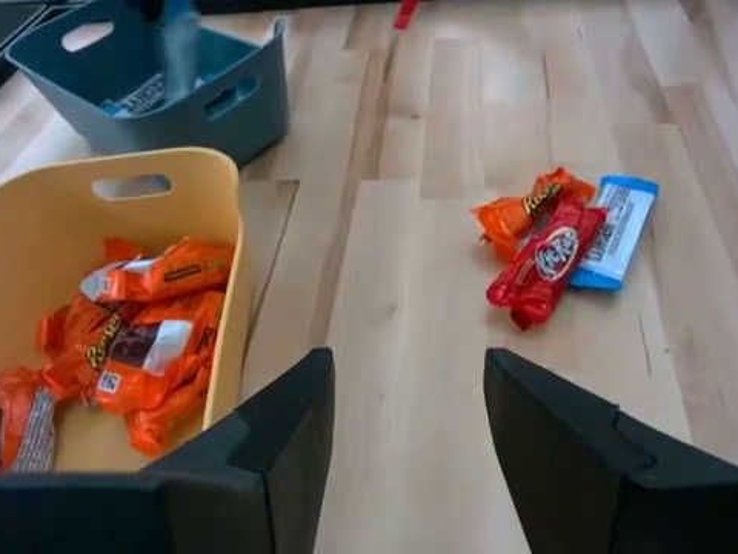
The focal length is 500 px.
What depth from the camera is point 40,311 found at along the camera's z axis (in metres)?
0.285

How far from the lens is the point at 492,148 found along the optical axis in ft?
1.187

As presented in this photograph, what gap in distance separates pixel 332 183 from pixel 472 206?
0.331 feet

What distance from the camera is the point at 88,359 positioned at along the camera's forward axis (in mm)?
256

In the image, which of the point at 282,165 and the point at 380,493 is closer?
the point at 380,493

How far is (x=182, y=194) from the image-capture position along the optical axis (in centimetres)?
28.5

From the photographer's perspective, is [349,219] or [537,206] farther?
[349,219]

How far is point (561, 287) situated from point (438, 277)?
68 mm

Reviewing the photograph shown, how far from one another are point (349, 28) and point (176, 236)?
1.030 ft

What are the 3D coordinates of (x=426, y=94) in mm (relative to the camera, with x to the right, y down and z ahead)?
(48, -151, 414)

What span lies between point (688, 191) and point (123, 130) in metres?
0.354

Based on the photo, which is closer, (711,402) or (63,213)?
(711,402)

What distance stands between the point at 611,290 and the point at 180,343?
0.225 metres

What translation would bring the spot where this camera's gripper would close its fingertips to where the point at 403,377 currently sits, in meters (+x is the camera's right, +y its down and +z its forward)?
(0.008, 0.032, 0.148)

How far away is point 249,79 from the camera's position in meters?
0.345

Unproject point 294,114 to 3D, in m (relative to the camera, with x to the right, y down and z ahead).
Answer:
(-0.063, -0.136, 0.418)

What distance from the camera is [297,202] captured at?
0.351 metres

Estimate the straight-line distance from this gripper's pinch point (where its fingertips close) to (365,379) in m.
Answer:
0.154

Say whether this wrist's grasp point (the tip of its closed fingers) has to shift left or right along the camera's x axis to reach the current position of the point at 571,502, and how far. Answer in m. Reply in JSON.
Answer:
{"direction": "right", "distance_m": 0.019}

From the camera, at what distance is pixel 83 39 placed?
1.417 ft

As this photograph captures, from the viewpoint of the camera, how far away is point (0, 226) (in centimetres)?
26.6

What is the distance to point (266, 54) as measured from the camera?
13.32 inches

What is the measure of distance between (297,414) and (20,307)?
27.1 cm

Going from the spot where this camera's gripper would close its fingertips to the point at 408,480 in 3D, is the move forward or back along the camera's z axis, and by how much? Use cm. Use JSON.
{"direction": "forward", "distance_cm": 11.6}

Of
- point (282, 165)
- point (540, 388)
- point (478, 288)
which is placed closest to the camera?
point (540, 388)

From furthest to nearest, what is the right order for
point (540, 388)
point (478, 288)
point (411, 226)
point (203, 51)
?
point (203, 51) > point (411, 226) > point (478, 288) > point (540, 388)

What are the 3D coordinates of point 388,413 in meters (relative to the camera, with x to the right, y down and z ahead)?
(0.009, 0.068, 0.247)
